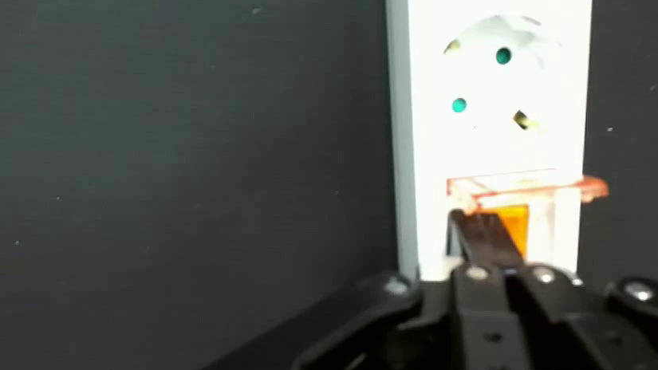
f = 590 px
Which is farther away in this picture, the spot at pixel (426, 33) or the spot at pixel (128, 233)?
spot at pixel (128, 233)

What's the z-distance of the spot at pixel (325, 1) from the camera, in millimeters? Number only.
181

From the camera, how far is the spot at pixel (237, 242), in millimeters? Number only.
202

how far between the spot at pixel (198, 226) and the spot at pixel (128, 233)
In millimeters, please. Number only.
23

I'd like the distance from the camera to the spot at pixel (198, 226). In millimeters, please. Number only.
200

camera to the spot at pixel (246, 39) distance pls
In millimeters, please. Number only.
183

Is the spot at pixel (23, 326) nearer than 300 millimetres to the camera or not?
Yep.

